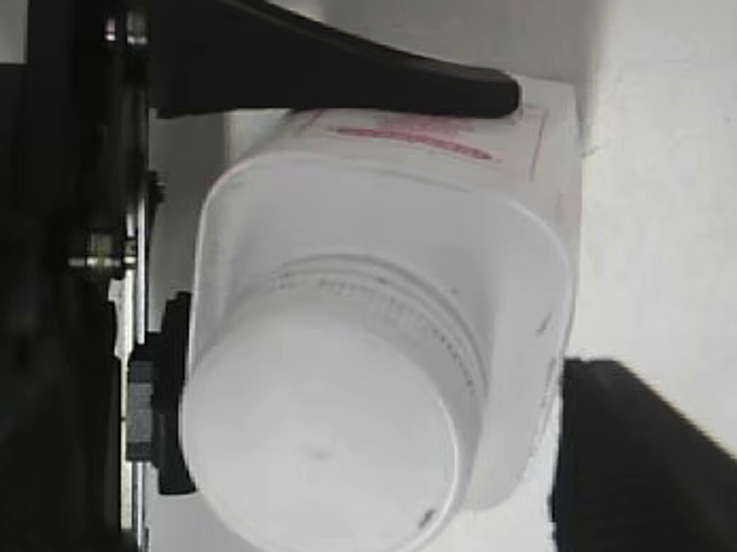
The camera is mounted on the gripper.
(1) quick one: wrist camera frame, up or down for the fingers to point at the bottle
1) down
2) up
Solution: 2
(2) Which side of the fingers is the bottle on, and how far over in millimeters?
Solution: Right by 10 mm.
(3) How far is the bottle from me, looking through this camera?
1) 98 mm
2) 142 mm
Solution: 2
